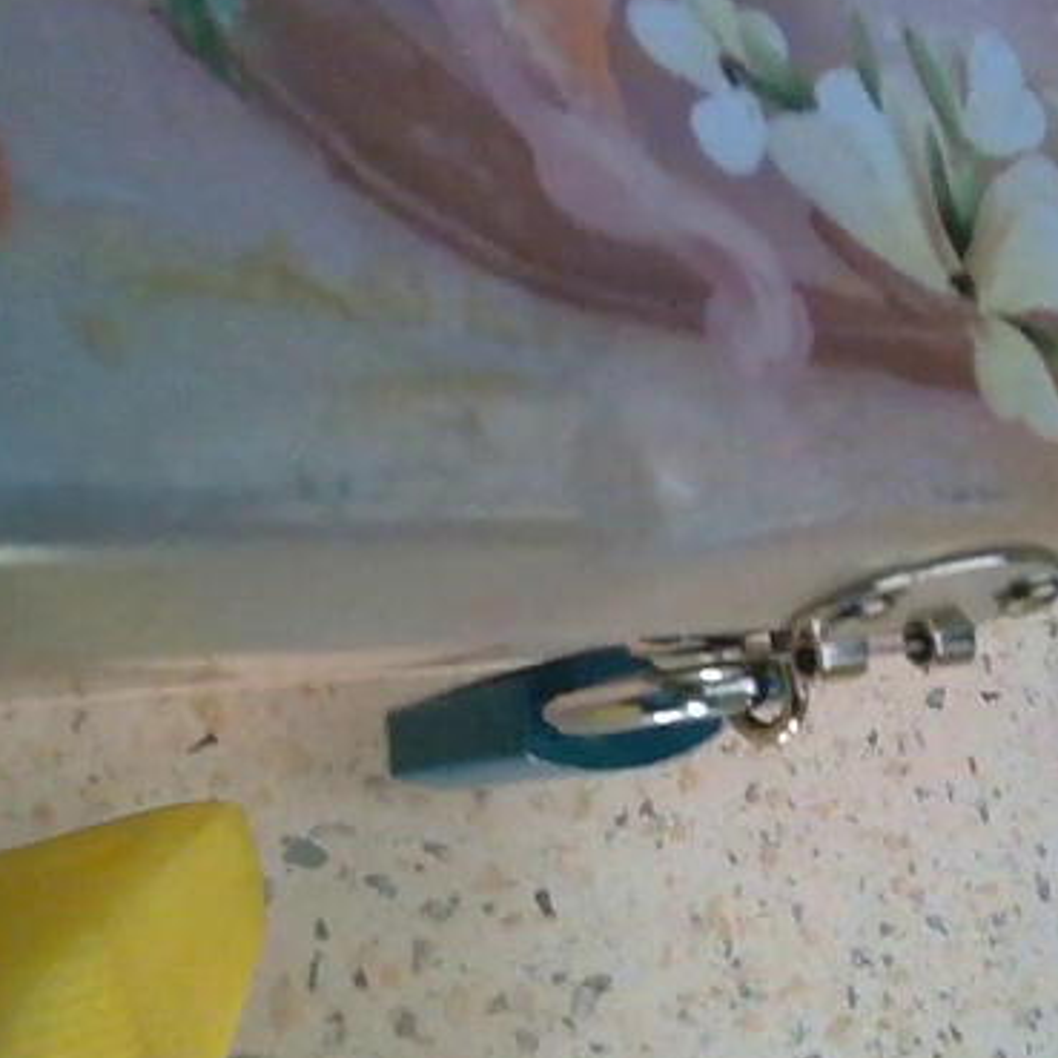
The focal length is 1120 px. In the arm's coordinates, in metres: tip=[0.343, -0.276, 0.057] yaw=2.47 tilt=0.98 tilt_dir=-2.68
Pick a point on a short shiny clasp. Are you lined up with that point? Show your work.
Short shiny clasp: at (927, 609)
Spot straight below the gripper: (465, 876)
Offset right in the image ≈ 0.006 m
Offset up in the image ≈ 0.017 m
Image right, in the arm's axes = (cos(yaw), sin(yaw)) = (cos(2.47), sin(2.47)) = (-0.783, 0.622)
Image up, in the arm's axes = (-sin(yaw), cos(yaw)) = (-0.622, -0.783)
Move = offset right * image right + offset up * image up = 0.006 * (-0.783, 0.622) + 0.017 * (-0.622, -0.783) = (-0.015, -0.010) m
New position = tip + move = (0.343, -0.276) + (-0.015, -0.010) = (0.328, -0.286) m
Distance to move = sqrt((-0.015)^2 + (-0.010)^2) = 0.018 m
Lined up (within 0.02 m)? 0.018 < 0.02, so yes
